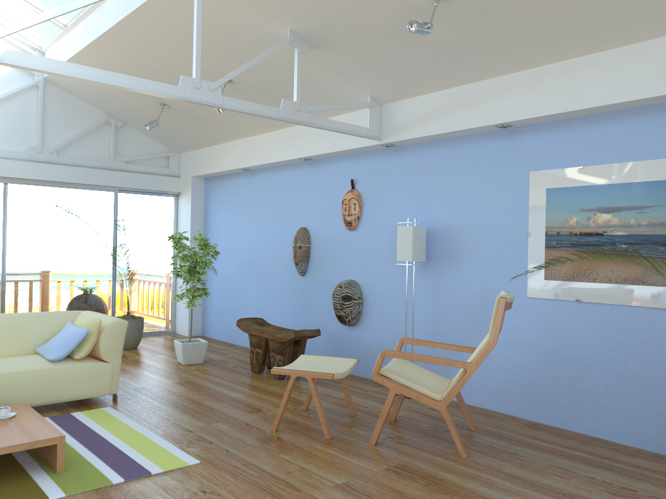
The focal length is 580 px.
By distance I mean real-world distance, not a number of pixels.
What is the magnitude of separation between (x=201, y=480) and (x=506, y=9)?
3312mm

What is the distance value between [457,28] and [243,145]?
11.7 feet

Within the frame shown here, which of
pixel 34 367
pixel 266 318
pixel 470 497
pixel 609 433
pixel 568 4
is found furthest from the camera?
pixel 266 318

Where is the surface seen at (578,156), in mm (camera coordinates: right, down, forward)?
(1716, -652, 4032)

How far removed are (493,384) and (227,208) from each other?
4347mm

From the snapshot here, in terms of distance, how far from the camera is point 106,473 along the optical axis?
10.1ft

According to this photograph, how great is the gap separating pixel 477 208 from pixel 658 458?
2132 millimetres

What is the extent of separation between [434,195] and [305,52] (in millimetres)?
1603

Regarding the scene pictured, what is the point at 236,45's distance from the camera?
4.98m

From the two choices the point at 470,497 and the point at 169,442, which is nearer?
the point at 470,497

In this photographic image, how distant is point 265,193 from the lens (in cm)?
691

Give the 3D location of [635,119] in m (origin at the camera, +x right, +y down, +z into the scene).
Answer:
(1.97, -0.84, 3.75)

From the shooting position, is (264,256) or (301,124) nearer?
(301,124)

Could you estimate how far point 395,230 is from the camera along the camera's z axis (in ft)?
17.5

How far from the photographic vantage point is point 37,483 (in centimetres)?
293

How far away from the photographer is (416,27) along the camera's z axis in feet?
11.7

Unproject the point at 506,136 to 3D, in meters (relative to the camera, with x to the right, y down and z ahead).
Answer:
(1.35, -0.88, 4.46)

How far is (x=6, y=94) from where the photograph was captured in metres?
6.72

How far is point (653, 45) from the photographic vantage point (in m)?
3.49

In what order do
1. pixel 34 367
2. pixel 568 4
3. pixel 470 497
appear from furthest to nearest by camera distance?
pixel 34 367 > pixel 568 4 > pixel 470 497

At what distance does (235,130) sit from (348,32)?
9.09ft

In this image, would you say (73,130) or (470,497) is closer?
(470,497)

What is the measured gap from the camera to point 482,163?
4.63 meters
